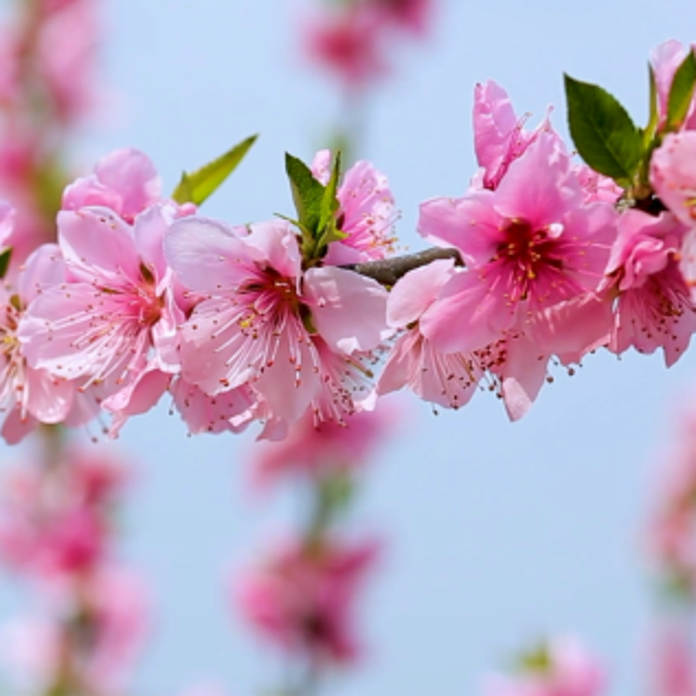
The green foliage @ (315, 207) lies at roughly 0.271 m from the camera.
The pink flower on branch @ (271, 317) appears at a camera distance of 0.286 m.
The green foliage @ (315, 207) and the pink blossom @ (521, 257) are 0.035 m apart.
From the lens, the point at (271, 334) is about 0.285 m away.
